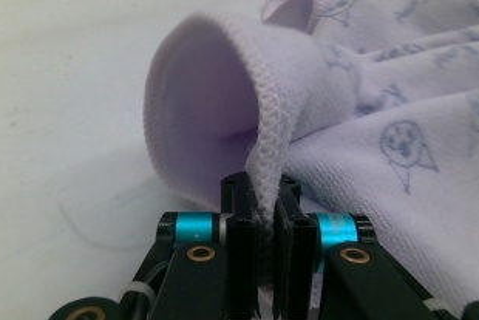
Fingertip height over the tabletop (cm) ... 3.4
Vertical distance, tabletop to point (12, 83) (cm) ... 0.0
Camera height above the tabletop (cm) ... 12.7
